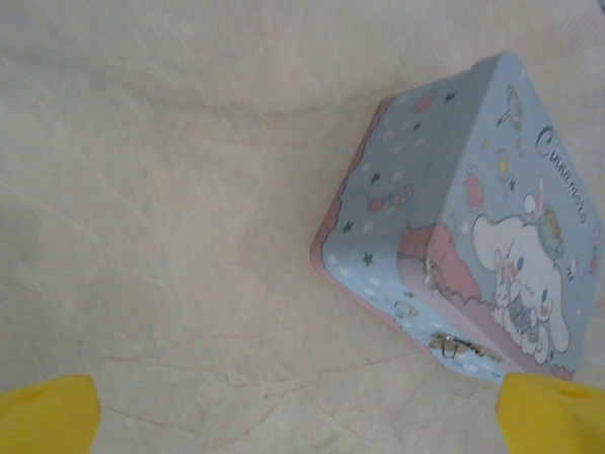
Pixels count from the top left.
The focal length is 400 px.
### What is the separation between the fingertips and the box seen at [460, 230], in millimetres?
108 mm.

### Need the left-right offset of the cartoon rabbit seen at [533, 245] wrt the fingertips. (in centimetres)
Right by 12.5 cm.

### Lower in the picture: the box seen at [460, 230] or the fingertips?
The fingertips.

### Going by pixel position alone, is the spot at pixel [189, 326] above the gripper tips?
Yes.

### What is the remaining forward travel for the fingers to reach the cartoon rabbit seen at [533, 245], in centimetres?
11.7 cm.

